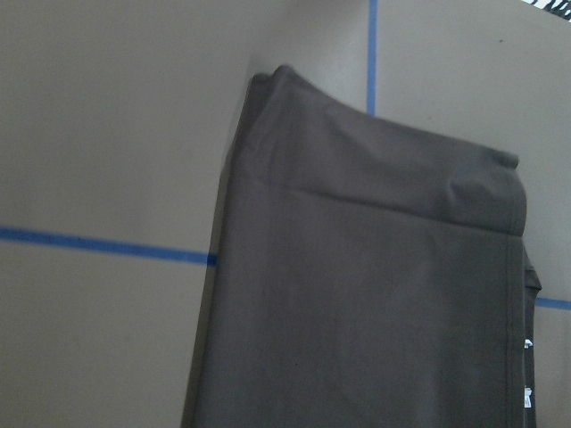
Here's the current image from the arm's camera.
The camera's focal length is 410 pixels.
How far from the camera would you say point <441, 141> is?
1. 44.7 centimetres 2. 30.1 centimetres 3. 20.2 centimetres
1
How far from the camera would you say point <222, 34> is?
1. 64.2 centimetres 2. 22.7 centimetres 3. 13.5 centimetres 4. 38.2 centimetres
4
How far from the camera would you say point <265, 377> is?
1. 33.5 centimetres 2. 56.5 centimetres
1
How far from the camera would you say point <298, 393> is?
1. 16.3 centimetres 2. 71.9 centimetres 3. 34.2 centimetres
3
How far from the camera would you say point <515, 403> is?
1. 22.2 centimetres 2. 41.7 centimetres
2
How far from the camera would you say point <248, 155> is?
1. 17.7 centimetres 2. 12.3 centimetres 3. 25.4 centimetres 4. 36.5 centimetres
4
